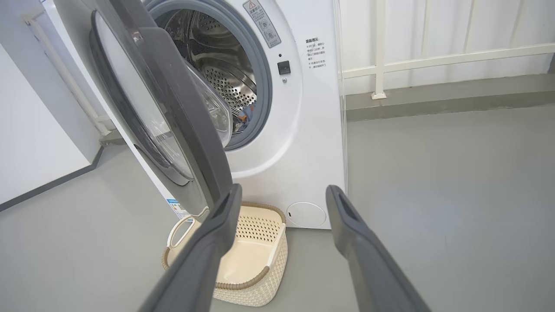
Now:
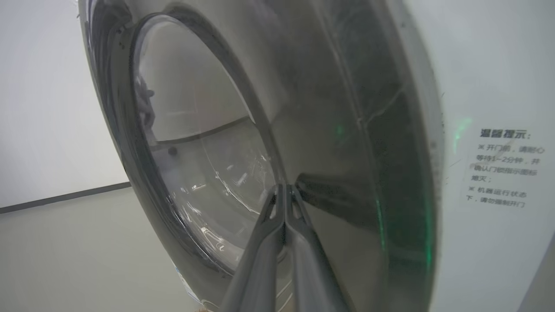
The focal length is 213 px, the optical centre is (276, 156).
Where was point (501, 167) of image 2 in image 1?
[315, 52]
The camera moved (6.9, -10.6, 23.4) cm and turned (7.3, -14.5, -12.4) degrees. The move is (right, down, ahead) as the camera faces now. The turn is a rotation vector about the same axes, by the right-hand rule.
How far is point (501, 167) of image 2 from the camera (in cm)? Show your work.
Match in image 1: (315, 52)
Lens distortion: too large to triangulate
Depth by eye ≈ 9.9 cm
